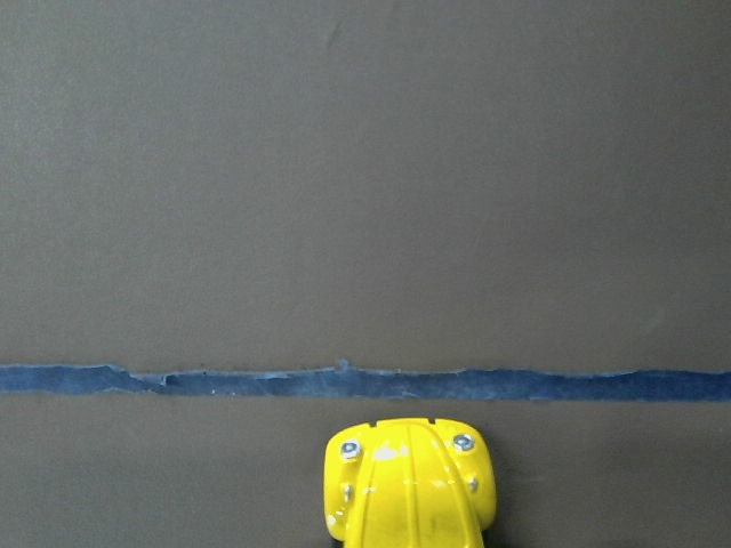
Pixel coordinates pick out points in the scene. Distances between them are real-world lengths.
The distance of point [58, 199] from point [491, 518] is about 16.0 cm.
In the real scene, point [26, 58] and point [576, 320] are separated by 19.0 cm, point to point.
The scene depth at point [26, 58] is 16.5 cm.
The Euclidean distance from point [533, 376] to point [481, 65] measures 9.8 cm.
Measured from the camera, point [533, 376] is 16.6 cm away.
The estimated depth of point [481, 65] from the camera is 16.6 cm.
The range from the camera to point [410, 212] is 16.6 cm.
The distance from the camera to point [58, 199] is 16.5 cm.
